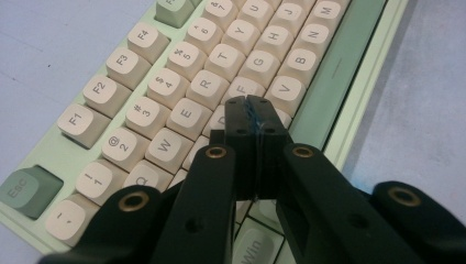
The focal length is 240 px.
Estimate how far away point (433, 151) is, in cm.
12.6
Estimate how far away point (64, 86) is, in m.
0.175
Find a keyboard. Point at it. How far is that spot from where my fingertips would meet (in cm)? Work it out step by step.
Where the fingertips would meet: at (243, 121), depth ~ 10.8 cm
Keyboard: at (293, 52), depth ~ 12.5 cm
Forward = object depth - fingertip depth = 12.5 - 10.8 = 1.7 cm
Right of the fingertips ~ 2.7 cm
Down from the fingertips ~ -3.7 cm
Total distance = sqrt(forward**2 + right**2 + down**2) = sqrt(1.7**2 + 2.7**2 + (-3.7)**2) = 4.9 cm
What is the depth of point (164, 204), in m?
0.064
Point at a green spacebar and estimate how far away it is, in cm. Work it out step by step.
Position in the image: (322, 101)
Edges: (321, 62), (352, 76)
Apparent size = sqrt((352 - 321)**2 + (76 - 62)**2) = 34 px
Actual size ~ 1.7 cm
Distance from the camera = focal length * actual size / apparent size = 240 * 1.7 / 34 = 12.0 cm
